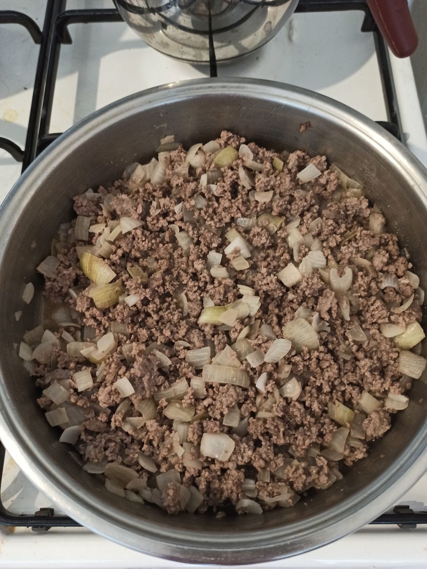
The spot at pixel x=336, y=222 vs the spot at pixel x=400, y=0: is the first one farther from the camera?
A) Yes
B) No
A)
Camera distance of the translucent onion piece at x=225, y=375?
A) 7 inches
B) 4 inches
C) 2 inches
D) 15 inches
D)
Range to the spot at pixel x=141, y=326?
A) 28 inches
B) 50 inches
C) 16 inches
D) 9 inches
C)
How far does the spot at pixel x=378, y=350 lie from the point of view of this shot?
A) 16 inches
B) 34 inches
A)
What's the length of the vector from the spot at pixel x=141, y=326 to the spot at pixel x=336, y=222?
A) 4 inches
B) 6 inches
B)
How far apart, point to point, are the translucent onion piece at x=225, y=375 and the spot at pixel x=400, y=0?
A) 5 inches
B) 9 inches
B)
